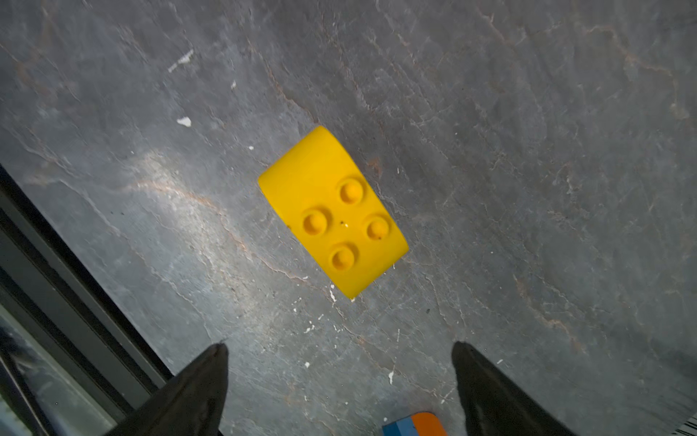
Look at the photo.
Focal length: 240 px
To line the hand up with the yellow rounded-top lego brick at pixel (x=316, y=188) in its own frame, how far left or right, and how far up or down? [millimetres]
10 mm left; 58 mm up
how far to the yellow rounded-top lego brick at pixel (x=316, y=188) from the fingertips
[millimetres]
62 mm
